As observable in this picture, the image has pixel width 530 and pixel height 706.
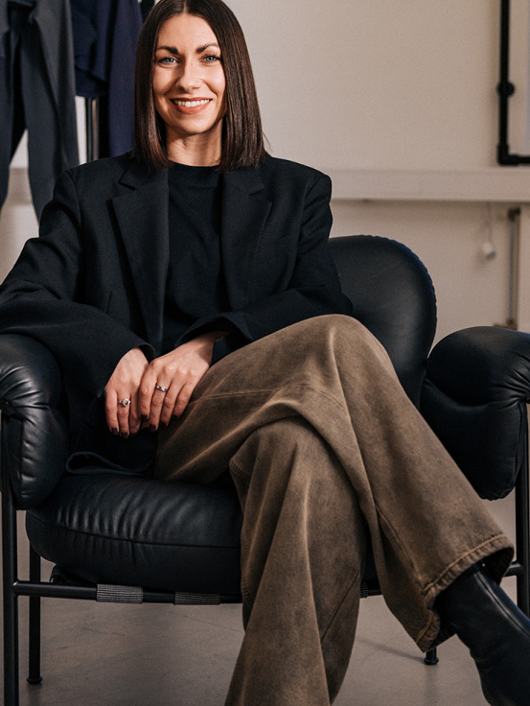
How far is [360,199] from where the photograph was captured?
4.37 meters

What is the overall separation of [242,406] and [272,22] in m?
3.33

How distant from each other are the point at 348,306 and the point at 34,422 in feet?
2.11

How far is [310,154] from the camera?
176 inches

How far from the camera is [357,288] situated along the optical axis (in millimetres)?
1896

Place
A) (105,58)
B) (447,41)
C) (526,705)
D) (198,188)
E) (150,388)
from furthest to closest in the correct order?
(447,41) → (105,58) → (198,188) → (150,388) → (526,705)

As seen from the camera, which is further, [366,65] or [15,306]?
[366,65]

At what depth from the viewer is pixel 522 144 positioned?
14.0ft

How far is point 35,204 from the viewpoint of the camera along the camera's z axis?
11.3ft

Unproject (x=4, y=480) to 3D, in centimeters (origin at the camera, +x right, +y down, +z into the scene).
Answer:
(-37, 18, 143)

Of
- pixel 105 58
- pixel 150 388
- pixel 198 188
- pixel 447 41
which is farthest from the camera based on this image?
pixel 447 41

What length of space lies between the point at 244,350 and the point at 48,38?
7.14ft

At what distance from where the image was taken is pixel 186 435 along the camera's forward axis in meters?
1.51

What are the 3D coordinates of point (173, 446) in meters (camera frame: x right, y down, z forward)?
(-0.14, 0.14, 1.54)

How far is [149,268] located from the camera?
1751 millimetres

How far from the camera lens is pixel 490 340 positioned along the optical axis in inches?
61.9

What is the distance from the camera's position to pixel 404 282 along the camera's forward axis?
1.88 m

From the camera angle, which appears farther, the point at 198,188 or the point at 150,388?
the point at 198,188

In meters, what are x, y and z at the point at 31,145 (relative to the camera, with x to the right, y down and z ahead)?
(-0.79, -0.70, 3.37)

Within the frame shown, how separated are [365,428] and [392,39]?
3339mm

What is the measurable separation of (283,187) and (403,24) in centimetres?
272

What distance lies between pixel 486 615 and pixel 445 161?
3.35 meters

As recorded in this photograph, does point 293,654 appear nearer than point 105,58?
Yes
